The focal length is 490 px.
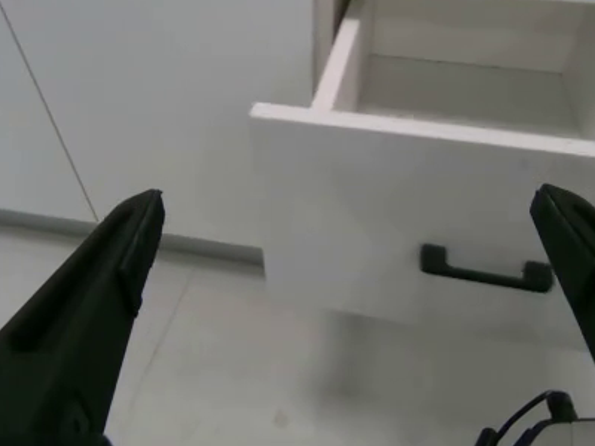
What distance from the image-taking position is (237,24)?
1.771 ft

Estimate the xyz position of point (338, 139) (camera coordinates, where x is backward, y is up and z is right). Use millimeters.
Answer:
(-310, 54, 27)

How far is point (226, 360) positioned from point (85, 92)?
442mm

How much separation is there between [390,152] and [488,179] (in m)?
0.07

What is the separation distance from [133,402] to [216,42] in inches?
20.85

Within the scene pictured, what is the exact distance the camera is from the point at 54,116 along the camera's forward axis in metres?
0.69

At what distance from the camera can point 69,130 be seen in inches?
27.61

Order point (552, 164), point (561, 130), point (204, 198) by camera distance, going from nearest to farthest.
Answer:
point (552, 164)
point (561, 130)
point (204, 198)

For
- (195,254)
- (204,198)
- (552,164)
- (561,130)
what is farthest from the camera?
(195,254)

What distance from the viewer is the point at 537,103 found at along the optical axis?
0.62 m

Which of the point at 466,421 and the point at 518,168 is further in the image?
the point at 466,421

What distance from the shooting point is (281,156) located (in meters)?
0.33

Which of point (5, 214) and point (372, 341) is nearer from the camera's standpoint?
point (372, 341)

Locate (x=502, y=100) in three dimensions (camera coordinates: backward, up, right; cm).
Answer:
(-63.2, 16.4, 27.4)

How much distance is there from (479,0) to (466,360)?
1.749 ft

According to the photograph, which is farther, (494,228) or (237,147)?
(237,147)

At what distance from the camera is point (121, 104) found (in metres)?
0.65

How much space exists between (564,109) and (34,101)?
71.4 centimetres

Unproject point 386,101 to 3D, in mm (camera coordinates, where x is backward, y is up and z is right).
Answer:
(-641, 162, 119)

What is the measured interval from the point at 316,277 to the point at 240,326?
43.3cm

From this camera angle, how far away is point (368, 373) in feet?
2.46

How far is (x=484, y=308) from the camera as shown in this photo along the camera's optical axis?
1.294 ft

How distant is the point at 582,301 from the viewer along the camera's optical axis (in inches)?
4.24
